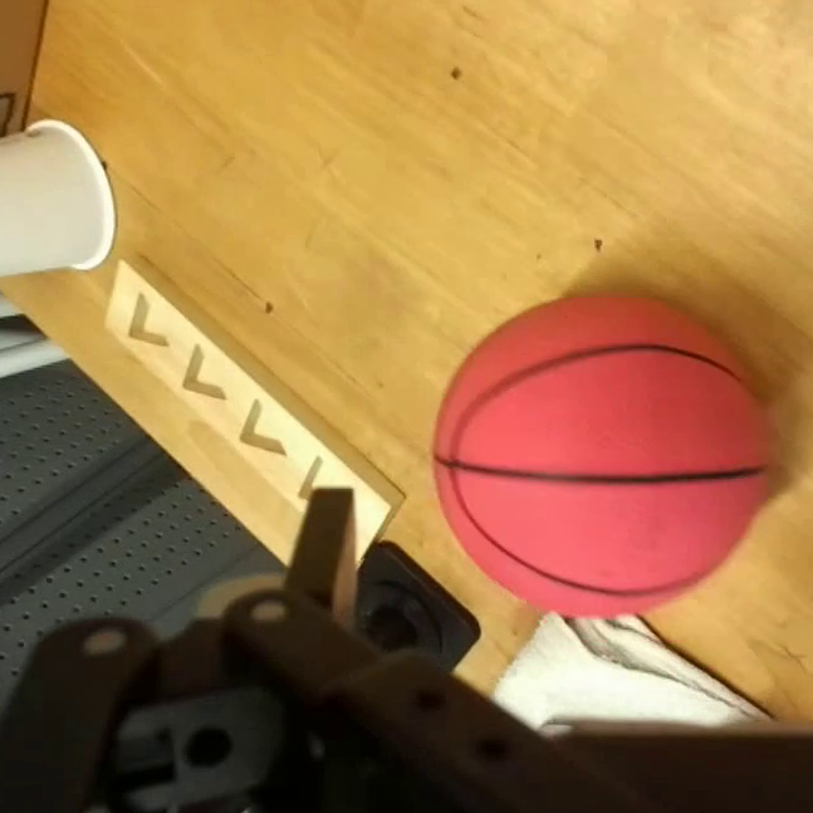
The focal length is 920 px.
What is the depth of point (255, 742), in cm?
11.5
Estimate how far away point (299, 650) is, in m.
0.107
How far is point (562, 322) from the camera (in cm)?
31.3
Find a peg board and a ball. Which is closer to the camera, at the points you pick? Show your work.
Peg board: pixel (210, 373), depth ≈ 51.7 cm
Ball: pixel (602, 427), depth ≈ 29.1 cm
Compare the depths: 29.1 < 51.7
Closer to the camera: ball
